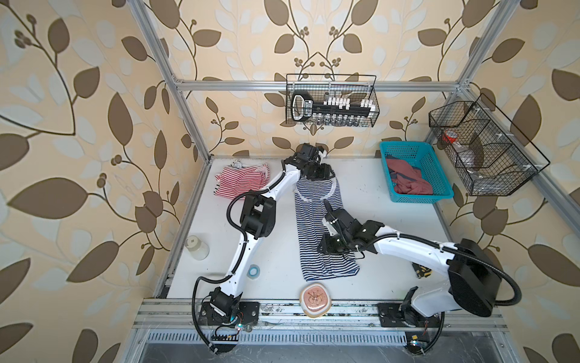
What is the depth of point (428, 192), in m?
1.016
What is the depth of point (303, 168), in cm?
79.7
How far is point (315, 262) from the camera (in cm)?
86.4
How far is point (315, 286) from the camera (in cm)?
78.5
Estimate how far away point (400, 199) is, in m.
1.001
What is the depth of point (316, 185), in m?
1.114
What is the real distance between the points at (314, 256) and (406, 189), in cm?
54.0
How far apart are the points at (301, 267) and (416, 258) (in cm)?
46.3
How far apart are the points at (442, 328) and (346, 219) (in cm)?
48.0
